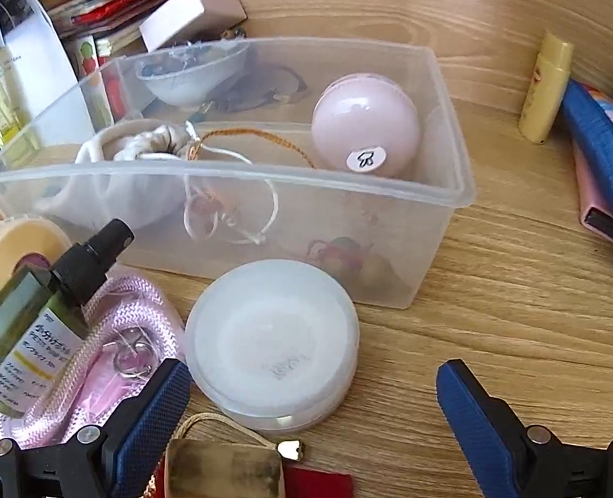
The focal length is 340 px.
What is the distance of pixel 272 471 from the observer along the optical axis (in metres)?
0.096

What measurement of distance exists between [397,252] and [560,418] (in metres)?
0.110

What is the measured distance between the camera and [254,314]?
0.120m

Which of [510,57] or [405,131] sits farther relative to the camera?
[510,57]

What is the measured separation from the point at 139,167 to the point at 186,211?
26 millimetres

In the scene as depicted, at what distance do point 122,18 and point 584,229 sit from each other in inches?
15.77

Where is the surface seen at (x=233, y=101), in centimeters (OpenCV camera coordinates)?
(-5.9, -12.0, 25.3)

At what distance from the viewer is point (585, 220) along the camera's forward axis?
0.585 feet

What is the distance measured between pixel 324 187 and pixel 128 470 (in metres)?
0.092

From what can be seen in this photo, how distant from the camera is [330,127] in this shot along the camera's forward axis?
173mm

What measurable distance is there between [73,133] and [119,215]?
0.453 ft

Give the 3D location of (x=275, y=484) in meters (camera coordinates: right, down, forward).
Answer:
(-0.011, 0.077, 0.093)

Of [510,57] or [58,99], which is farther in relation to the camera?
[510,57]

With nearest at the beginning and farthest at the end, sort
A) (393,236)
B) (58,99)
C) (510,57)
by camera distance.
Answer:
(393,236) → (58,99) → (510,57)

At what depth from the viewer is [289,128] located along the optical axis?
255 millimetres

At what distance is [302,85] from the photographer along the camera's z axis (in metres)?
0.228

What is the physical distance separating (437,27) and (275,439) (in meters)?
0.328

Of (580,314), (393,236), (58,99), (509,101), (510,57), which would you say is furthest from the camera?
(509,101)

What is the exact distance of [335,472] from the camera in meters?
0.107

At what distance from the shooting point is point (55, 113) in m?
0.183

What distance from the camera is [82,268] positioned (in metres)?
0.114

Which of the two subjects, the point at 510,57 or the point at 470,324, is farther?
the point at 510,57

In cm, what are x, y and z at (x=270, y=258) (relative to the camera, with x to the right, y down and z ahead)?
(-1.5, 0.4, 14.2)
